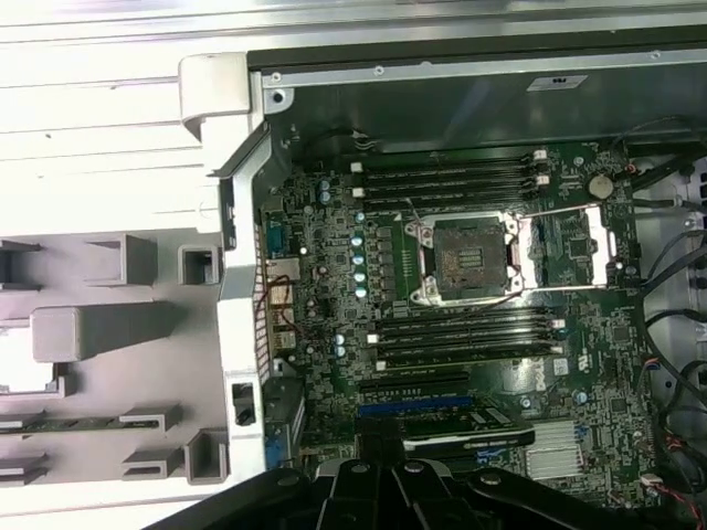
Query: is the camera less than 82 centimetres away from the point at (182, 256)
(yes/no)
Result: yes
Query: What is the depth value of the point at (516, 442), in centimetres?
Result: 28.8 centimetres
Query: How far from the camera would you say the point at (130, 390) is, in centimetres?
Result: 36.3 centimetres
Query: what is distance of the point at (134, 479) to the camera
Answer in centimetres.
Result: 34.1 centimetres
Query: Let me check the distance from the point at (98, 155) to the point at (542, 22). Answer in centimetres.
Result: 41.2 centimetres
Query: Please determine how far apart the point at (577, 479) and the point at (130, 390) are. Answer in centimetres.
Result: 37.7 centimetres
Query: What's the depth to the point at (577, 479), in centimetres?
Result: 35.6 centimetres
